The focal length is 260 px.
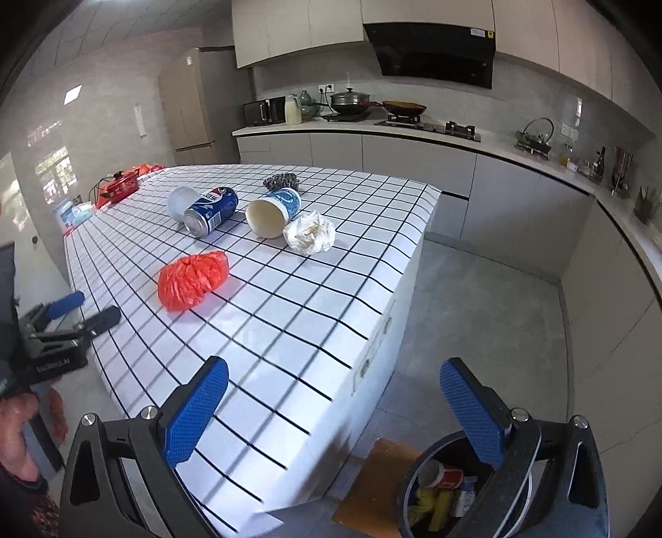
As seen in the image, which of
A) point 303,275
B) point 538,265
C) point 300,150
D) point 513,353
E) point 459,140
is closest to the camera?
point 303,275

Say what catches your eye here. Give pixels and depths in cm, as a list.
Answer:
- red bag [193,279]: 28.1 cm
- black bin [439,488]: 35.8 cm
- brown mat [372,488]: 44.7 cm

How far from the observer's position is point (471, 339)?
1178 millimetres

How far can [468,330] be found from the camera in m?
1.224

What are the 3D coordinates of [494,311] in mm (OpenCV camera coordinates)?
(961, 154, 1287)

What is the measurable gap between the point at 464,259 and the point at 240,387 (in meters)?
1.773

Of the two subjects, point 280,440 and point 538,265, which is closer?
point 280,440

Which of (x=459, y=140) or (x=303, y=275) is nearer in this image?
(x=303, y=275)

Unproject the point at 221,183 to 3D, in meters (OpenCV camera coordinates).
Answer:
(-0.325, -0.298, 0.647)

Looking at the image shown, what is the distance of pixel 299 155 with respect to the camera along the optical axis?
1839mm

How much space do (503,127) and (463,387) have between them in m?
2.140

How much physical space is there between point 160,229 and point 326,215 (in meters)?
0.391

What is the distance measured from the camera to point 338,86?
68.61 inches

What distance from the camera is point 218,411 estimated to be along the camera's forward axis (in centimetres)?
19.9

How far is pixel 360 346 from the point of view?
0.256m

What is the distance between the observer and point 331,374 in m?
0.231

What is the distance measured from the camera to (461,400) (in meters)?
0.084

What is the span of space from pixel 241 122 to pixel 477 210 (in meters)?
2.320
